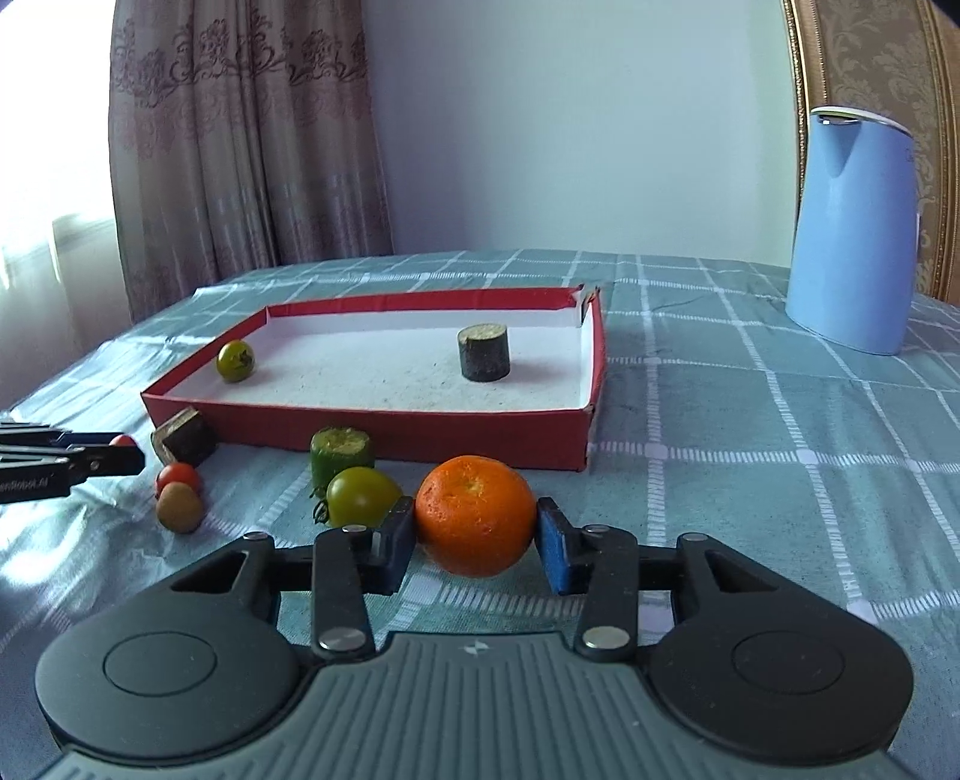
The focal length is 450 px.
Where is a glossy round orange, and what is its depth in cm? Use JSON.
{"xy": [474, 507], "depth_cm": 12.0}
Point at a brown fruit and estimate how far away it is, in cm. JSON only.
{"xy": [181, 510], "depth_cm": 18.8}
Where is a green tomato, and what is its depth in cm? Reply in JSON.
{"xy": [234, 361], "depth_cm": 32.9}
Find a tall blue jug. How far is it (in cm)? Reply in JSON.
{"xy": [831, 275], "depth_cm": 30.6}
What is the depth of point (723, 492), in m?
0.19
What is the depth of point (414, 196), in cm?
130.6
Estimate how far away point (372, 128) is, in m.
1.23
